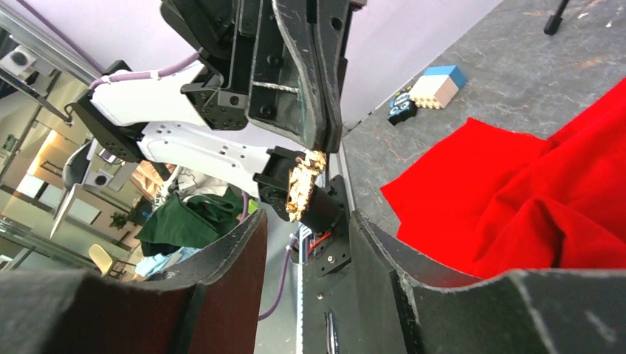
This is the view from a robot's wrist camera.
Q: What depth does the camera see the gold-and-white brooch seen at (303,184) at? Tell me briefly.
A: Looks like 5.5 inches.
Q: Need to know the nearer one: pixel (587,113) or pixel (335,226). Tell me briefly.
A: Pretty sure it's pixel (587,113).
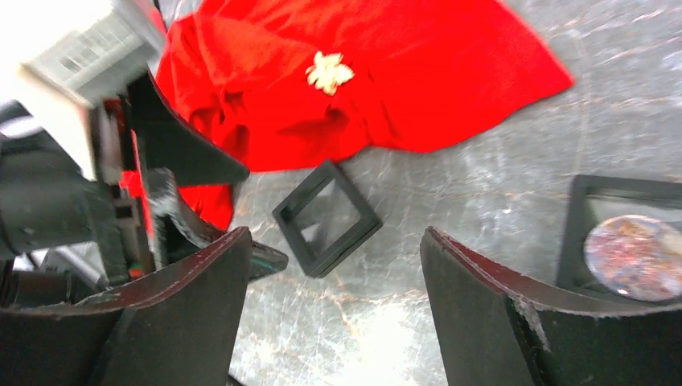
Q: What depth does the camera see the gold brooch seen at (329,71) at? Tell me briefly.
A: Looks like 12.3 inches.
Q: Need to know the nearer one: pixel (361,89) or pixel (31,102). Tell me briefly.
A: Pretty sure it's pixel (31,102).
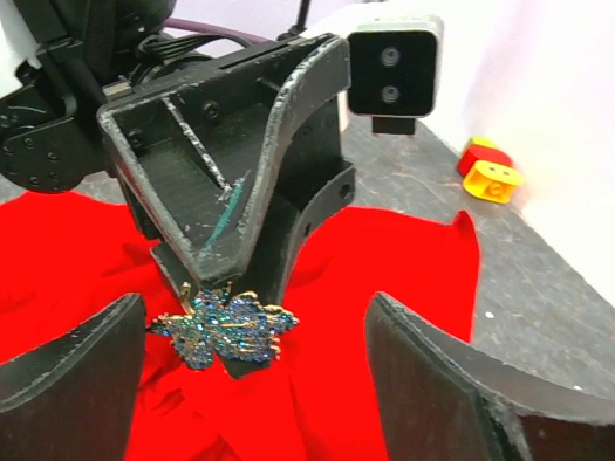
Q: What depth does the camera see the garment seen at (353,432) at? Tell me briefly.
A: Looks like 15.6 inches.
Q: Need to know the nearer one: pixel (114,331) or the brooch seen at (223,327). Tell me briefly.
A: Pretty sure it's pixel (114,331).
